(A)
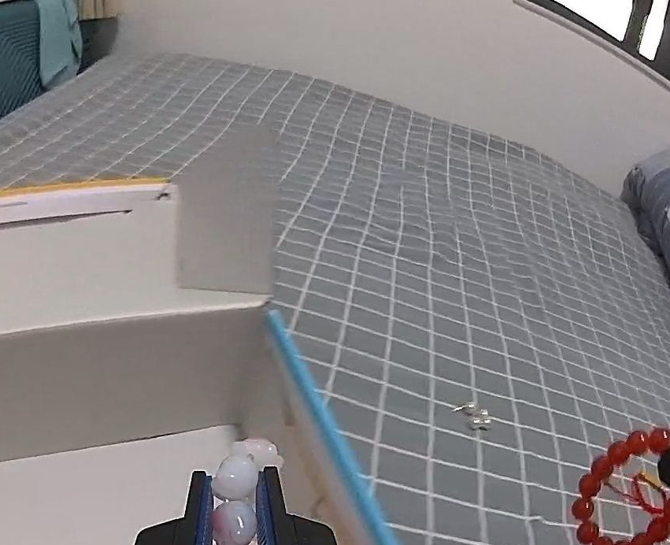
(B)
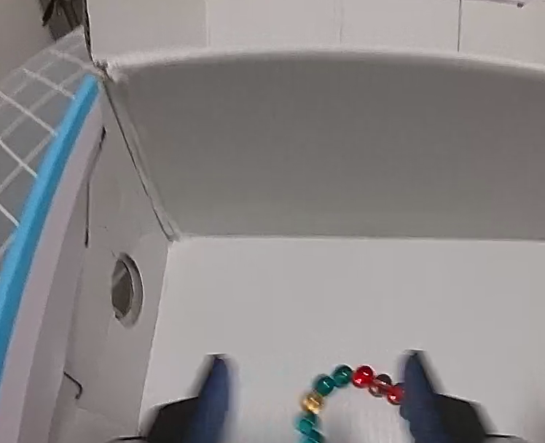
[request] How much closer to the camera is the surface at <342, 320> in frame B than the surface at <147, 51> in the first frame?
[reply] 36.3 in.
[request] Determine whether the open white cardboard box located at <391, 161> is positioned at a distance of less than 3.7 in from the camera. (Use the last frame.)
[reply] Nope.
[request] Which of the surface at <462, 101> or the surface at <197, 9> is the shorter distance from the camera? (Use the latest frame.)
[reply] The surface at <462, 101>.
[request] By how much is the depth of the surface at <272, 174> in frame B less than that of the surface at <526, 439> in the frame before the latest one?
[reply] 8.8 in.
